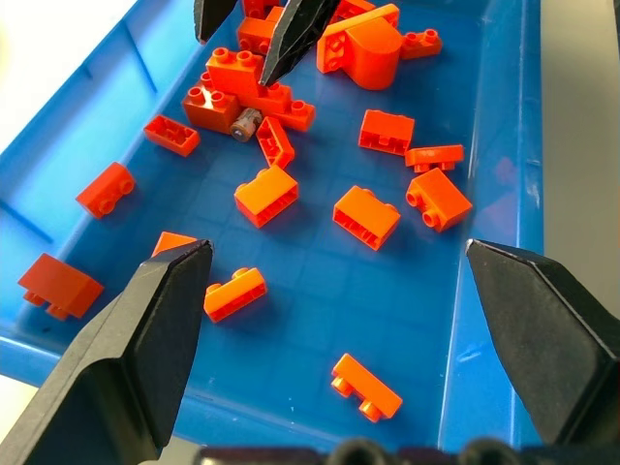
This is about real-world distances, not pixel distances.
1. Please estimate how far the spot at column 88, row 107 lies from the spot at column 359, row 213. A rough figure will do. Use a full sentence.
In the real scene, the spot at column 88, row 107 and the spot at column 359, row 213 are separated by 0.15 metres, point to point.
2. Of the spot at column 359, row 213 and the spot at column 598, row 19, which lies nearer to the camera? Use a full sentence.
The nearer to the camera, of the spot at column 359, row 213 and the spot at column 598, row 19, is the spot at column 359, row 213.
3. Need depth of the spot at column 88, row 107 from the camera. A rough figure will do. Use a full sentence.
The spot at column 88, row 107 sits 0.19 metres from the camera.
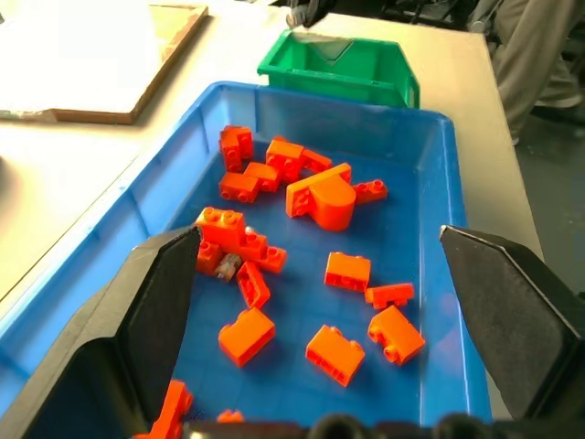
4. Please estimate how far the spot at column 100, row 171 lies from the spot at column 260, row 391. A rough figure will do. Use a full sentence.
In the real scene, the spot at column 100, row 171 and the spot at column 260, row 391 are separated by 0.25 metres, point to point.
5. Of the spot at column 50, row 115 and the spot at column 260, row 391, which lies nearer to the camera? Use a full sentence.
The nearer to the camera, of the spot at column 50, row 115 and the spot at column 260, row 391, is the spot at column 260, row 391.
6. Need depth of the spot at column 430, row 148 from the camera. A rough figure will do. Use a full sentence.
The spot at column 430, row 148 sits 0.32 metres from the camera.
